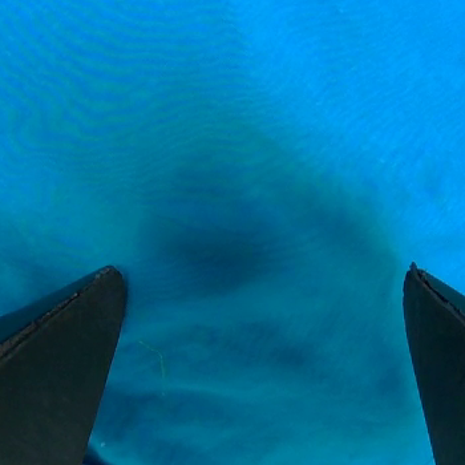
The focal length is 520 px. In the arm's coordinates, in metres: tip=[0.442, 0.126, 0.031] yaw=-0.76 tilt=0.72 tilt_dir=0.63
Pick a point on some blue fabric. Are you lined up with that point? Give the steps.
Blue fabric: pixel (253, 102)
Spot straight below the gripper: (257, 267)
Gap right in the image ≈ -0.002 m
Gap up in the image ≈ 0.051 m
Image right, in the arm's axes = (cos(yaw), sin(yaw)) = (cos(-0.76), sin(-0.76)) = (0.725, -0.689)
Image up, in the arm's axes = (-sin(yaw), cos(yaw)) = (0.689, 0.725)
Move = gap right × image right + gap up × image up = -0.002 × (0.725, -0.689) + 0.051 × (0.689, 0.725) = (0.034, 0.038) m
New position = tip + move = (0.442, 0.126) + (0.034, 0.038) = (0.476, 0.164) m
Distance to move = √(0.034² + 0.038²) = 0.051 m
Lined up (within 0.02 m)? 0.051 ≥ 0.02, so no
